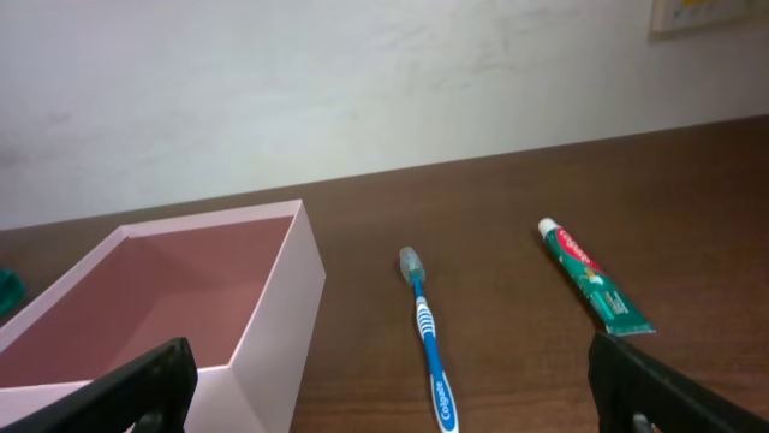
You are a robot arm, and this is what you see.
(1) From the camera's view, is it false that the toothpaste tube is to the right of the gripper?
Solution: No
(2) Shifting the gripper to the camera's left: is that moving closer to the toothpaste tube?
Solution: No
